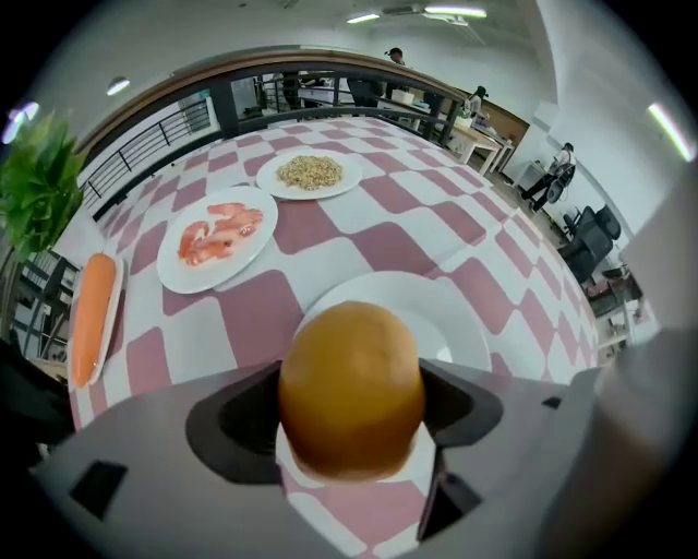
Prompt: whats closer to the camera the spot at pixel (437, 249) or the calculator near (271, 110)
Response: not in frame

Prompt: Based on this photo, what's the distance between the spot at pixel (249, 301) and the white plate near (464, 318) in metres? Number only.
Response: 0.193

